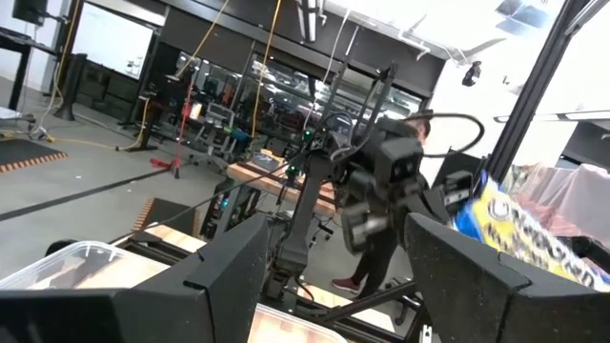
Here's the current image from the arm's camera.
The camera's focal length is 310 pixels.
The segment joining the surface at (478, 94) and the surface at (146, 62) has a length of 202.4 in.
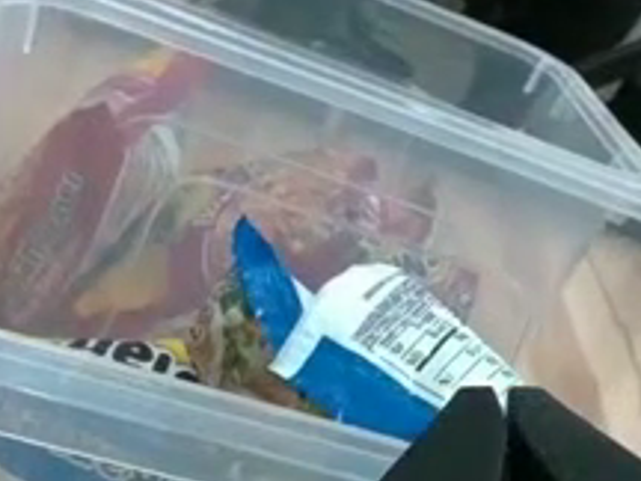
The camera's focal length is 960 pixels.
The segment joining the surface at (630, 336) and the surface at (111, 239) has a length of 7.1 in.
